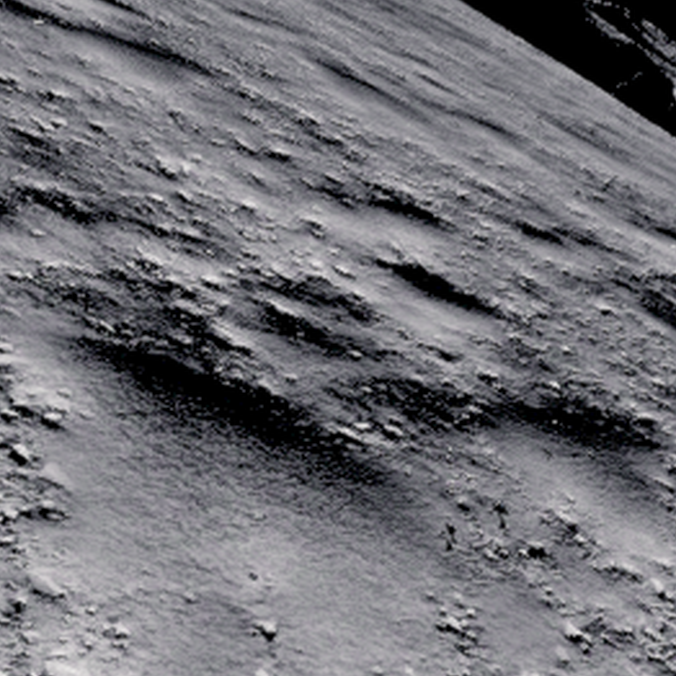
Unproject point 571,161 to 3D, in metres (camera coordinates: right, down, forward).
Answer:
(2.68, -2.00, 9.09)

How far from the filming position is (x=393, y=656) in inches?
85.5

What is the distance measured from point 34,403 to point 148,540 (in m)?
0.58

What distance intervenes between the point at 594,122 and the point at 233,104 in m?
7.85

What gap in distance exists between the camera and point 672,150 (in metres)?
14.4

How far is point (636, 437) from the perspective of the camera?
3.85 meters

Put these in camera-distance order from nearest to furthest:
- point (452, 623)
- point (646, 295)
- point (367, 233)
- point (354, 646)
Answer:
point (354, 646)
point (452, 623)
point (367, 233)
point (646, 295)

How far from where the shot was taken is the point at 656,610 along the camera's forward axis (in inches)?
109

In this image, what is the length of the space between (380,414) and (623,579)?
1.08m

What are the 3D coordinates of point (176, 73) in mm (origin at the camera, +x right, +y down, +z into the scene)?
(-1064, -1819, 5874)

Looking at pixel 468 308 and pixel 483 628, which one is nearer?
pixel 483 628

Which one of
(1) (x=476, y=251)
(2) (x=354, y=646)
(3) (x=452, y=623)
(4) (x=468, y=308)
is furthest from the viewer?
(1) (x=476, y=251)

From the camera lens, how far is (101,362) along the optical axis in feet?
9.16

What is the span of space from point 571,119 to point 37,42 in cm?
839

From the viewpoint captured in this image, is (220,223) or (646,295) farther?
(646,295)

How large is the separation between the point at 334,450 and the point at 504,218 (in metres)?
3.72

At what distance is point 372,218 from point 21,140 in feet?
6.37

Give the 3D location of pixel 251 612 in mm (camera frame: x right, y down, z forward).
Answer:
(-205, 697, 2129)

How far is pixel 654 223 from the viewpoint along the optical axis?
8257 millimetres

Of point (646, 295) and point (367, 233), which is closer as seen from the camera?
point (367, 233)

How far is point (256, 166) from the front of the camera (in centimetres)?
496

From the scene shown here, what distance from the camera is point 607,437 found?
3.74 m

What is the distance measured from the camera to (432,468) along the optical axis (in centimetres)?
299
